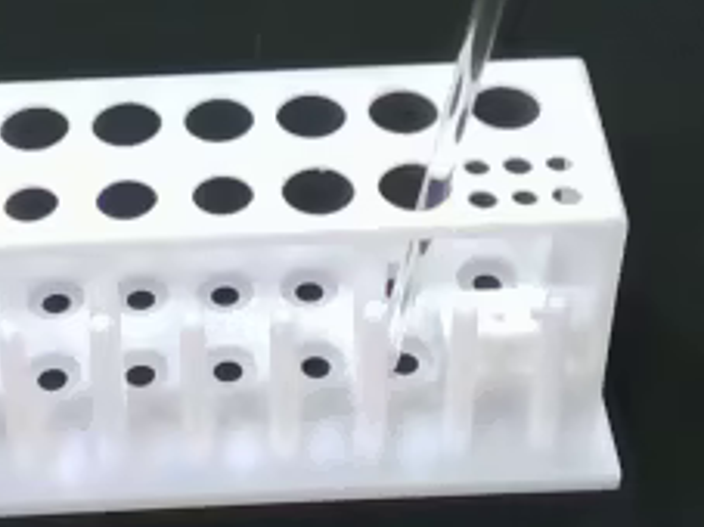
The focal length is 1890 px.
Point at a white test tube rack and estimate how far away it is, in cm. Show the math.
Position in the image: (119, 280)
Edges: (228, 76), (247, 500)
Apparent size = sqrt((247 - 228)^2 + (500 - 76)^2) = 424 px
True size ≈ 13.1 cm
Depth = focal length * true size / apparent size = 1890 * 13.1 / 424 = 58.4 cm
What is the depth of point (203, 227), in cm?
54.9
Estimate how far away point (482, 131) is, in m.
0.578
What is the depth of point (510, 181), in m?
0.563
